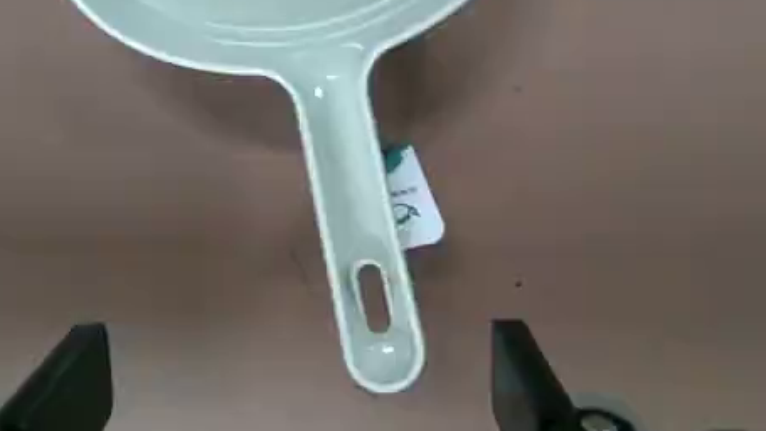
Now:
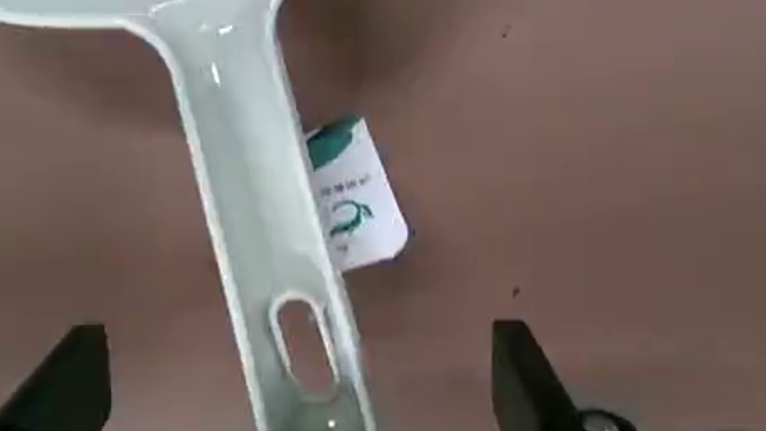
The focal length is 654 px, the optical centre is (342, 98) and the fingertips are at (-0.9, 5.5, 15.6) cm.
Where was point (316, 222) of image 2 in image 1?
[388, 212]
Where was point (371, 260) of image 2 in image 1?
[417, 244]
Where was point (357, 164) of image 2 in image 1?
[407, 178]
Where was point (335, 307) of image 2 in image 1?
[399, 270]
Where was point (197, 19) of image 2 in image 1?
[312, 68]
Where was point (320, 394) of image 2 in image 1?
[381, 330]
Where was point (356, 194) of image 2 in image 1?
[407, 199]
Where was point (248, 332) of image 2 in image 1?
[339, 283]
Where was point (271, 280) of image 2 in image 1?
[354, 251]
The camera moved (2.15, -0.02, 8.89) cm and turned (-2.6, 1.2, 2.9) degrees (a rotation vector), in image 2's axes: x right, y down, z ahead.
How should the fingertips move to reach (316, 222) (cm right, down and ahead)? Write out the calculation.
Match in image 1: (388, 212)
Lens distortion: small
Corrected for the turn = (388, 212) rotated by (2.6, -1.2, -2.9) degrees = (379, 179)
Disparity in x = 379 − 316 = 63 px
Pixels from centre = 379 − 342 = 37 px
Depth = (focal length × move right − pixels from centre × move ahead) / disparity = (654 × 2.15 − 37 × 8.89) / 63 = (1406.1 − 328.93) / 63 = 1077.17 / 63 = 17.1 cm
Right of the camera = (x − centre x) × depth / focal length = (316 − 342) × 17.1 / 654 = -0.7 cm
Down from the camera = (y − centre y) × depth / focal length = (222 − 98) × 17.1 / 654 = 3.2 cm
From the fingertips = (right, down, depth) − fingertips = (-0.7, 3.2, 17.1) − (-0.9, 5.5, 15.6) = (0.2, -2.3, 1.5) cm
Between the fingers? no
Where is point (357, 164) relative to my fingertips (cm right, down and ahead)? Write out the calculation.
Match in image 1: (407, 178)
Lens distortion: small
Corrected for the turn = (407, 178) rotated by (2.6, -1.2, -2.9) degrees = (396, 145)
Disparity in x = 396 − 357 = 39 px
Pixels from centre = 396 − 342 = 54 px
Depth = (focal length × move right − pixels from centre × move ahead) / disparity = (654 × 2.15 − 54 × 8.89) / 39 = (1406.1 − 480.06) / 39 = 926.04 / 39 = 23.7 cm
Right of the camera = (x − centre x) × depth / focal length = (357 − 342) × 23.7 / 654 = 0.5 cm
Down from the camera = (y − centre y) × depth / focal length = (164 − 98) × 23.7 / 654 = 2.4 cm
From the fingertips = (right, down, depth) − fingertips = (0.5, 2.4, 23.7) − (-0.9, 5.5, 15.6) = (1.4, -3.1, 8.1) cm
Between the fingers? no
